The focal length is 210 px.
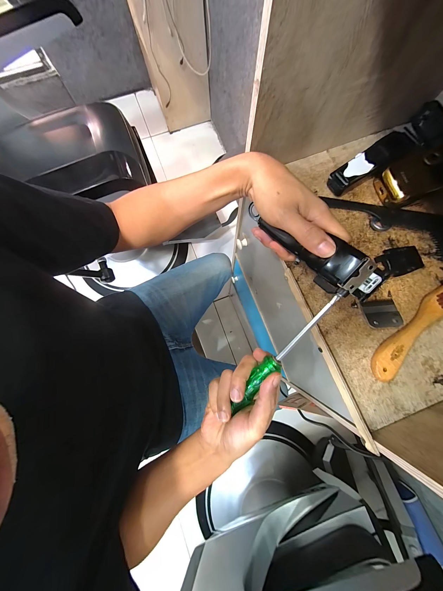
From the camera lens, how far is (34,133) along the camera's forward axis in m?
0.696

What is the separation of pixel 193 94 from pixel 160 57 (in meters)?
0.226

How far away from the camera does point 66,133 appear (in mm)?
705

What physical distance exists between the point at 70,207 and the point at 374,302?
427 millimetres

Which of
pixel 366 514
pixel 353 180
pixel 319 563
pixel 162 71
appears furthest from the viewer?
pixel 162 71

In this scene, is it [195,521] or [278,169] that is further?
[195,521]

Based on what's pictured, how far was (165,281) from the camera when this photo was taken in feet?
2.014

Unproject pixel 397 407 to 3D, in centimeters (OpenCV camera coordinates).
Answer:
(21.4, 13.7, 25.6)

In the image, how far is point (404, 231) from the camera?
30.1cm

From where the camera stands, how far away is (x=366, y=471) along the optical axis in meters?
0.996

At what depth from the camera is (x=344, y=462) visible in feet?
3.382

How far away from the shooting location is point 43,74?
1.215 metres

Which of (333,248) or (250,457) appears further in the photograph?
(250,457)

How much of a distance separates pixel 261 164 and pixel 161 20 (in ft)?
4.170

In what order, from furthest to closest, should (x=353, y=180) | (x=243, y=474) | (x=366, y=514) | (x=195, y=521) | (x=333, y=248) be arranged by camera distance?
(x=195, y=521) > (x=243, y=474) > (x=366, y=514) > (x=353, y=180) > (x=333, y=248)

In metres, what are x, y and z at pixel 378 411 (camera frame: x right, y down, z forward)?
(0.191, 0.141, 0.255)

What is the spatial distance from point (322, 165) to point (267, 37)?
0.636 ft

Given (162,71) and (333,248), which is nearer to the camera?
(333,248)

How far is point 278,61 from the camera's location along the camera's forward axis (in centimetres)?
18.7

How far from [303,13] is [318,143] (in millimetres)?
161

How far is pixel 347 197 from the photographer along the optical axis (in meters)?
0.313

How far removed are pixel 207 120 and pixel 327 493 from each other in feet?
6.300

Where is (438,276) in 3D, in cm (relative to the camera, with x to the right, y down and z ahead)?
(29.8, -2.6, 28.8)
